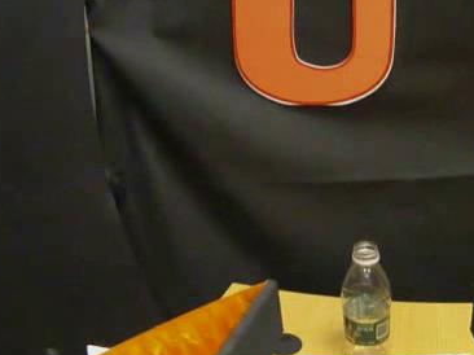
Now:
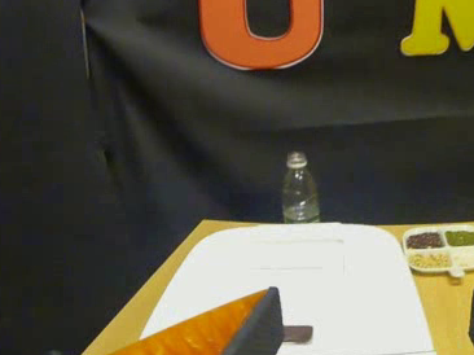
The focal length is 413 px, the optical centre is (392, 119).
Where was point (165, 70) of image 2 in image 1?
[187, 101]
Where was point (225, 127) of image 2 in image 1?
[263, 175]
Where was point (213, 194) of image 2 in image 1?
[246, 254]
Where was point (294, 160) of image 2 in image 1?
[363, 254]
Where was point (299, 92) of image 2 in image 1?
[356, 135]
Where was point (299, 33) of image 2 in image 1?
[363, 60]
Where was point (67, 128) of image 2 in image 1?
[65, 168]
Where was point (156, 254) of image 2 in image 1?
[175, 305]
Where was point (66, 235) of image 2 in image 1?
[68, 291]
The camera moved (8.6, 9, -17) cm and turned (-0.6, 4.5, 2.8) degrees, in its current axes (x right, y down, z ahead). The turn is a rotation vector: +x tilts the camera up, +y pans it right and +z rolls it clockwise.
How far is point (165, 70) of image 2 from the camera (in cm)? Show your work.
Match in image 1: (187, 101)
Lens distortion: too large to triangulate
Depth by eye ≈ 73.9 cm
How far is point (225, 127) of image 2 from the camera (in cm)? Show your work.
Match in image 1: (263, 175)
Lens distortion: too large to triangulate
Depth by eye ≈ 79.8 cm
